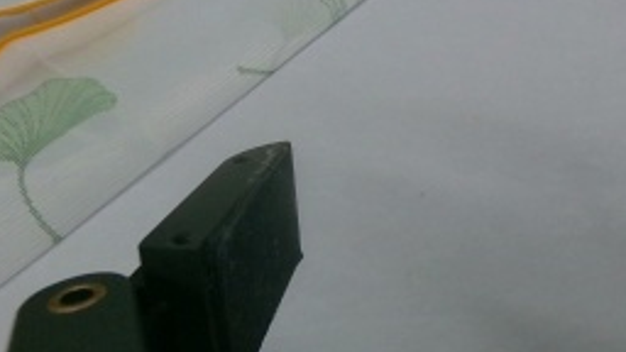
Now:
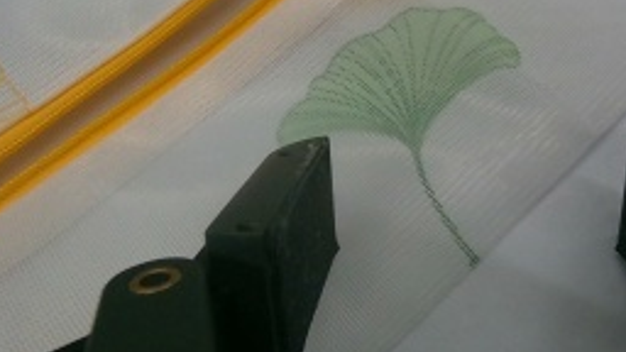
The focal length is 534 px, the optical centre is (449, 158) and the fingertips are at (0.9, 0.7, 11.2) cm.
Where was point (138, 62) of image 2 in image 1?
out of view
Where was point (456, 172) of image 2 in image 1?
[51, 181]
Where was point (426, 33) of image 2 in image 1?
[57, 94]
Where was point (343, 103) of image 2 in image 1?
out of view
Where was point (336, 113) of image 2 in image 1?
out of view
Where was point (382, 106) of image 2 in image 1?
[12, 143]
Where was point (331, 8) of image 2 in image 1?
out of view
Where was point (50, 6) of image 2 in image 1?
out of view
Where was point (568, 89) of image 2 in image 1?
[153, 122]
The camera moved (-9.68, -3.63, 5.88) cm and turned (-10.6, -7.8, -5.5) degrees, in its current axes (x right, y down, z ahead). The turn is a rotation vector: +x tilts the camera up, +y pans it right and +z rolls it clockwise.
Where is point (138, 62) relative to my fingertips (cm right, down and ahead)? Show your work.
Match in image 1: out of view, so can't triangulate
Depth by eye: about 13.2 cm
Right of the camera = (x - centre x) * depth / focal length = (138 - 449) * 13.2 / 534 = -7.7 cm
Down from the camera = (y - centre y) * depth / focal length = (62 - 158) * 13.2 / 534 = -2.4 cm
Offset = (right, down, depth) - fingertips = (-7.7, -2.4, 13.2) - (0.9, 0.7, 11.2) = (-8.6, -3.1, 2.0) cm
Between the fingers? no
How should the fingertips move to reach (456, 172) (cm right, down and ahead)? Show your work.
Match in image 1: (51, 181)
Lens distortion: small
Corrected for the turn = (51, 181) rotated by (10.6, 7.8, 5.5) degrees = (154, 51)
Shift in x = 154 - 456 = -302 px
Pixels from centre = 154 - 449 = -295 px
Depth = (focal length * move right - pixels from centre * move ahead) / shift = (534 * (-9.68) - (-295) * 5.88) / (-302) = (-5169.12 - (-1734.6)) / (-302) = -3434.52 / (-302) = 11.4 cm
Right of the camera = (x - centre x) * depth / focal length = (456 - 449) * 11.4 / 534 = 0.1 cm
Down from the camera = (y - centre y) * depth / focal length = (172 - 158) * 11.4 / 534 = 0.3 cm
Offset = (right, down, depth) - fingertips = (0.1, 0.3, 11.4) - (0.9, 0.7, 11.2) = (-0.8, -0.4, 0.2) cm
Between the fingers? yes
